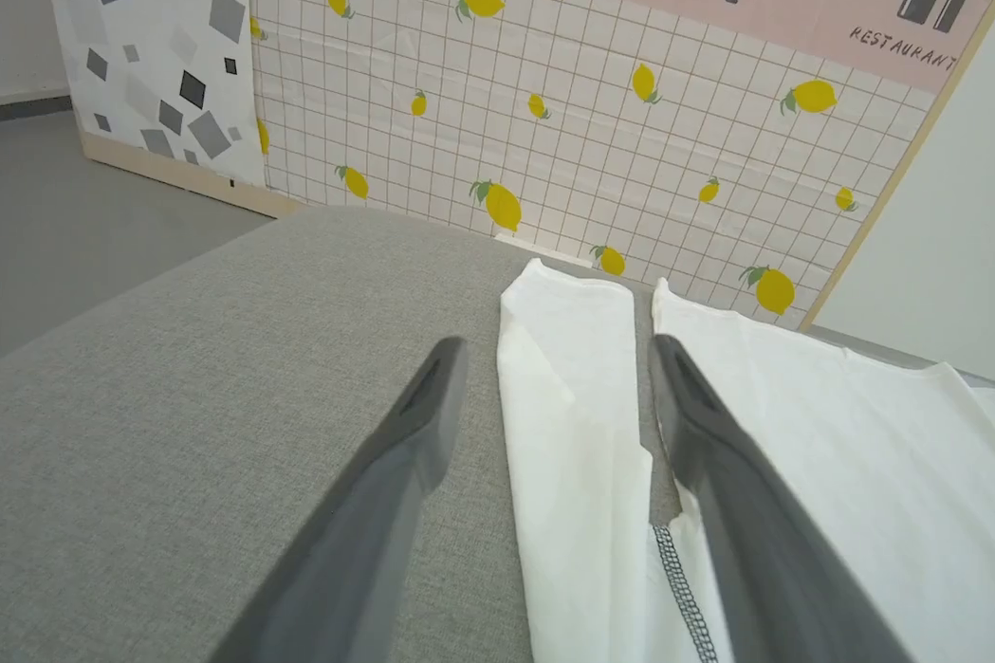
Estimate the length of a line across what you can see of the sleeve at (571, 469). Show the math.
True span ≈ 7.9 cm
Opposite edges: (511, 476), (652, 460)
Apparent span = √((652 - 511)² + (476 - 460)²) = 142 px
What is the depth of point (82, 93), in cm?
107.7
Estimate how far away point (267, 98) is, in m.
0.982
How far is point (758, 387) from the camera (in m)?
0.354
